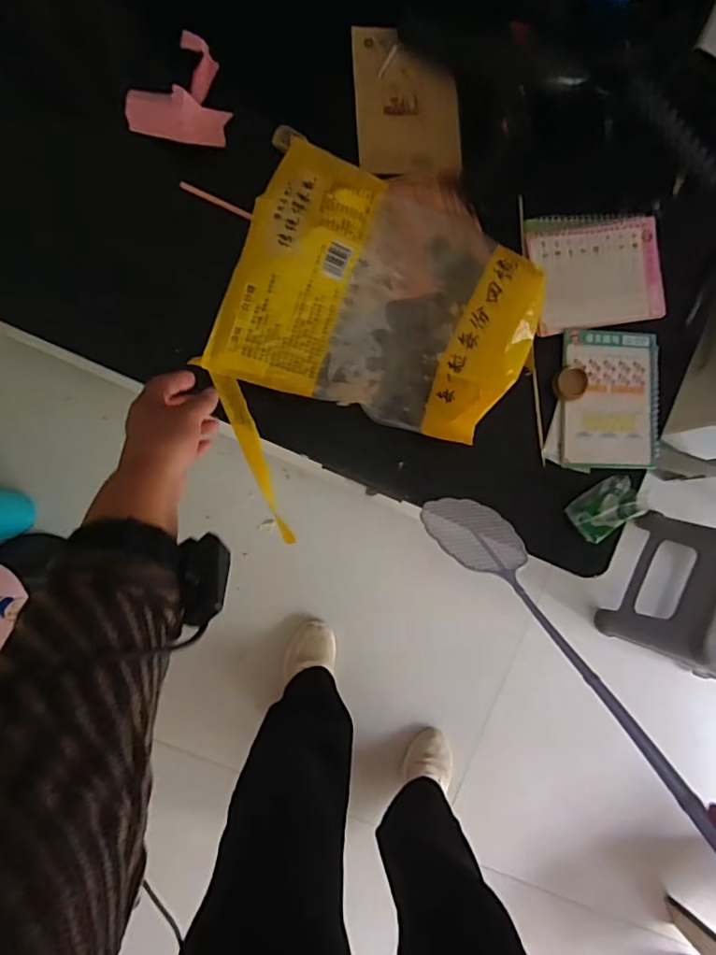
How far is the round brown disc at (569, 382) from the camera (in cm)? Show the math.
Opposite edges: (570, 366), (570, 401)
Real span ≈ 4.4 cm
Apparent span = 401 - 366 = 35 px
Focal length ≈ 550 px
Depth = focal length · real span / apparent span = 550 · 4.4 / 35 = 69.1 cm
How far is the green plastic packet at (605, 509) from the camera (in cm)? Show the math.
Opposite edges: (574, 528), (634, 488)
Real span ≈ 9.0 cm
Apparent span = √((634 - 574)² + (528 - 488)²) = 72 px
Depth = focal length · real span / apparent span = 550 · 9.0 / 72 = 68.8 cm
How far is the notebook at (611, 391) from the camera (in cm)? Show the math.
Opposite edges: (608, 330), (608, 468)
Real span ≈ 17.6 cm
Apparent span = 468 - 330 = 138 px
Depth = focal length · real span / apparent span = 550 · 17.6 / 138 = 70.1 cm
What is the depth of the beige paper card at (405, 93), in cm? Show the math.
Opposite edges: (390, 28), (390, 176)
Real span ≈ 18.2 cm
Apparent span = 176 - 28 = 148 px
Depth = focal length · real span / apparent span = 550 · 18.2 / 148 = 67.6 cm
